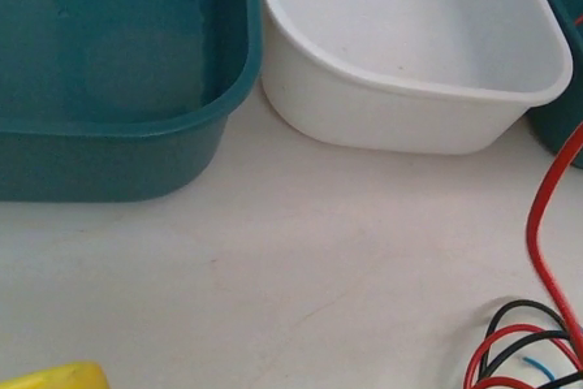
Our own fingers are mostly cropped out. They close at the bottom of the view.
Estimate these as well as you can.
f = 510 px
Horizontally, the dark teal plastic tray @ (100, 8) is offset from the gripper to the left.
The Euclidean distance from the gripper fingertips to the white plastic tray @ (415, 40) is 10.9 inches.
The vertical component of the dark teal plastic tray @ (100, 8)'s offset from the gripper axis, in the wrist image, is 1.8 inches up.
